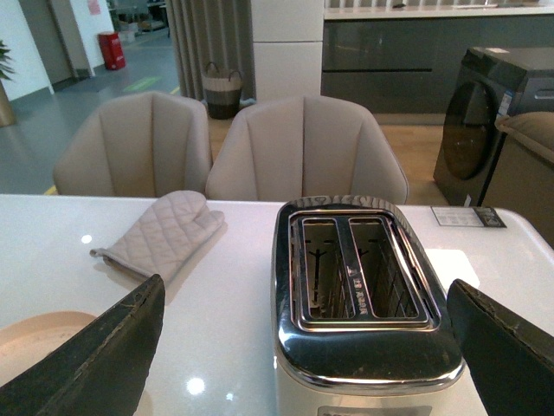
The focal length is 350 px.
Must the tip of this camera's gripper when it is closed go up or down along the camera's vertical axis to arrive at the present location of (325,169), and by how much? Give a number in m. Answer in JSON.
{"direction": "up", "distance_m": 0.134}

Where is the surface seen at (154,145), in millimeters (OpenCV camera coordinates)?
(-354, -193, 996)

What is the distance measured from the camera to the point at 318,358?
9.81 inches

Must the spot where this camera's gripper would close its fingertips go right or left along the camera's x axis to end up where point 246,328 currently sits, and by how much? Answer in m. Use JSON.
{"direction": "left", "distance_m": 0.053}

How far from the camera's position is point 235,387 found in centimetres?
42.8

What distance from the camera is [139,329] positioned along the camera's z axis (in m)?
0.082

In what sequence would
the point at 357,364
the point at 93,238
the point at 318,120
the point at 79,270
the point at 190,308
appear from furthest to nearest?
the point at 318,120
the point at 93,238
the point at 79,270
the point at 190,308
the point at 357,364

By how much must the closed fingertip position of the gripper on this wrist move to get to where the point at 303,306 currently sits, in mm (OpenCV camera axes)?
(15, 57, 190)

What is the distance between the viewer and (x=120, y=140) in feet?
3.233

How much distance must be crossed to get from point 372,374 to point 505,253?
53.3cm

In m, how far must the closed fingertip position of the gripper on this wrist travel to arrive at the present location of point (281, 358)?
0.179

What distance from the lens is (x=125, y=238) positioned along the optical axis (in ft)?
2.051

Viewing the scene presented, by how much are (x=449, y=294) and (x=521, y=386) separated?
0.029 metres

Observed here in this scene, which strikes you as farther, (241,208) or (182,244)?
(241,208)

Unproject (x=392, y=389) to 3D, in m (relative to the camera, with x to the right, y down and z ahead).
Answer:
(0.080, 0.123, 0.236)

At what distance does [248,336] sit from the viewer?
0.491 meters

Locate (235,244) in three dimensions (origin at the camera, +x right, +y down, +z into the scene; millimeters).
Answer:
(-80, 64, 664)

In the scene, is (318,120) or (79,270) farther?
(318,120)

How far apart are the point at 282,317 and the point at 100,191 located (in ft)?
2.975

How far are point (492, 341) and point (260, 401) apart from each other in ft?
1.293

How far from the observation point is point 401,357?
9.80 inches

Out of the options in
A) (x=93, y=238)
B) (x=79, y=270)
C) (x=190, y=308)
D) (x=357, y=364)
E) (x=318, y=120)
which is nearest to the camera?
(x=357, y=364)

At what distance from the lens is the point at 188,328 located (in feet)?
1.658

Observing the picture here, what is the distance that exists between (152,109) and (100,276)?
556 millimetres

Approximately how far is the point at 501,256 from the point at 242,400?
524 millimetres

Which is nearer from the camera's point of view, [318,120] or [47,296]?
[47,296]

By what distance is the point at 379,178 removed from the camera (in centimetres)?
84.3
